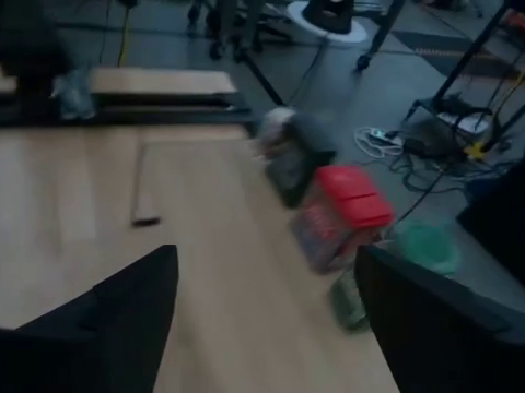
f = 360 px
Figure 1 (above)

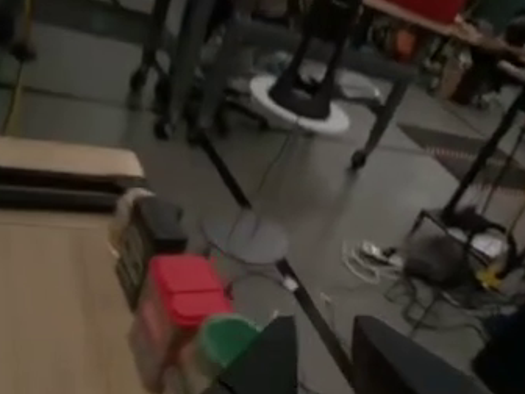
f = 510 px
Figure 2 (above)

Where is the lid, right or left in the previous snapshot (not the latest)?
Right
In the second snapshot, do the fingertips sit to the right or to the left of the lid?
Right
